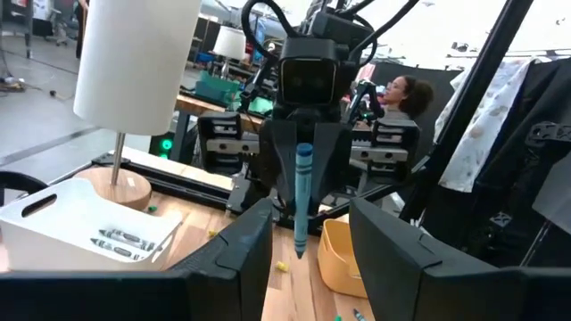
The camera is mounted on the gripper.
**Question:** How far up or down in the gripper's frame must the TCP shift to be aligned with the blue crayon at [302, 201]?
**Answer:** 27 millimetres down

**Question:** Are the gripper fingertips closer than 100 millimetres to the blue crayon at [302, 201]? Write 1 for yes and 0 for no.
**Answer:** 1

